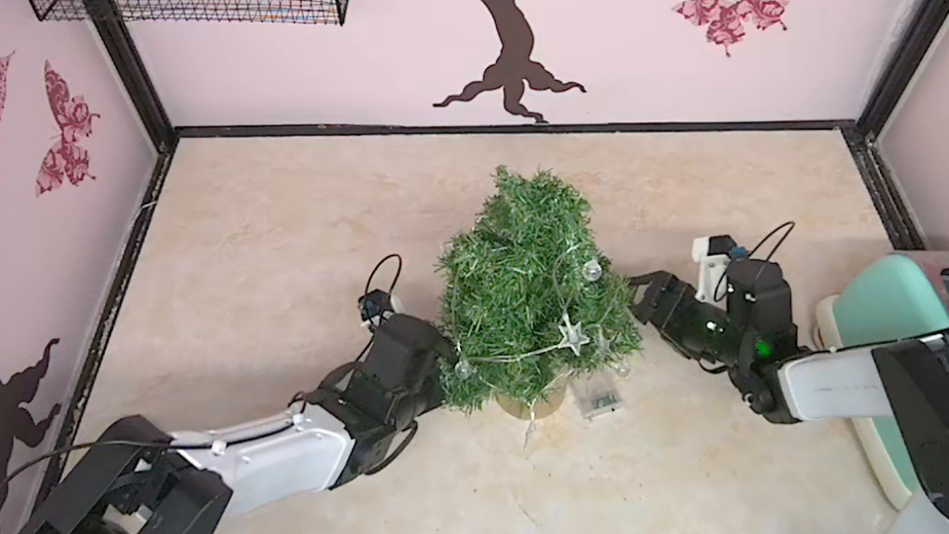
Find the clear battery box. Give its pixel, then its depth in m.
(601, 396), 0.930 m
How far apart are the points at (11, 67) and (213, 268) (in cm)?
35.8
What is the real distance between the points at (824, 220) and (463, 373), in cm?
68.0
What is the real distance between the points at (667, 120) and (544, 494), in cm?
67.3
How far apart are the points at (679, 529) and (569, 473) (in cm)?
13.5
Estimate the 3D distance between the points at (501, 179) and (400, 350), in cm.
18.9
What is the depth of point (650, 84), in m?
1.244
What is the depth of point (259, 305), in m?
1.022
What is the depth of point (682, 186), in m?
1.170
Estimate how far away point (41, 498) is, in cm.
90.9
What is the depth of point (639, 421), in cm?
91.9
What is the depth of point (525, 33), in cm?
116.1
